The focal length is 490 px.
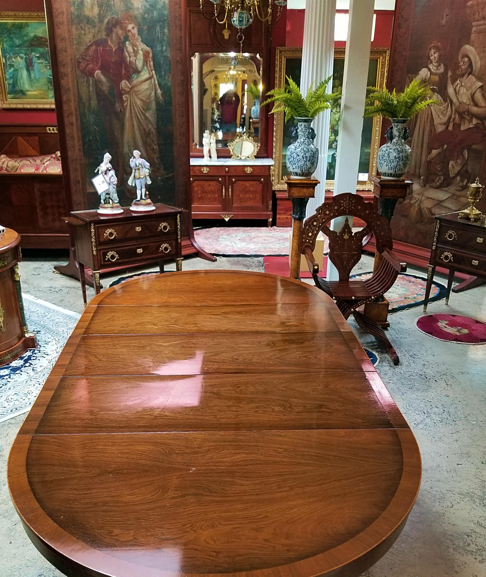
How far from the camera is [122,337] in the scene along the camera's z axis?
6.43 feet

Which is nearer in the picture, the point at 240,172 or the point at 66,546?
the point at 66,546

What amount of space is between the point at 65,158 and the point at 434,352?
12.6 feet

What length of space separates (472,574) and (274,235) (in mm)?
5451

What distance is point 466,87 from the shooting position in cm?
506

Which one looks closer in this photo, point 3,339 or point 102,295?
point 102,295

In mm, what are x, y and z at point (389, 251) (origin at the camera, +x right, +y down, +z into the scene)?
(1073, -266, 3597)

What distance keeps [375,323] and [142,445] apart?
2.75 m

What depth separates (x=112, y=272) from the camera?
212 inches

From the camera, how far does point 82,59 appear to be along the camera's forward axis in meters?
4.72

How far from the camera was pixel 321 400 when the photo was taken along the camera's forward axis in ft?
5.07

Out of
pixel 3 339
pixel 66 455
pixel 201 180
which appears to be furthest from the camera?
pixel 201 180

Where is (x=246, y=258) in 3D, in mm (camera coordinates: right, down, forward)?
(37, -356, 5885)

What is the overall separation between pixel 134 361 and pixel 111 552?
2.70 ft

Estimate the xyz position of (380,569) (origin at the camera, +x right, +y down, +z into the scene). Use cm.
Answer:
(53, 109, 188)

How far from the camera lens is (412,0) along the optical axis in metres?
5.39

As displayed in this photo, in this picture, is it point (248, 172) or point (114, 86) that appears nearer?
point (114, 86)

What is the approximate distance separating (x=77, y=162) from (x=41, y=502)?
14.2 ft

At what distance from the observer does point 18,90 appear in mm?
6627

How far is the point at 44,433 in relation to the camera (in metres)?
1.37

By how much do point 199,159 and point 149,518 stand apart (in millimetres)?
6668

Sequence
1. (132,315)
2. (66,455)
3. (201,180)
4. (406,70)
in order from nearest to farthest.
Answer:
(66,455) → (132,315) → (406,70) → (201,180)

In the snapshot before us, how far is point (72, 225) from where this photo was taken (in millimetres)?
4382
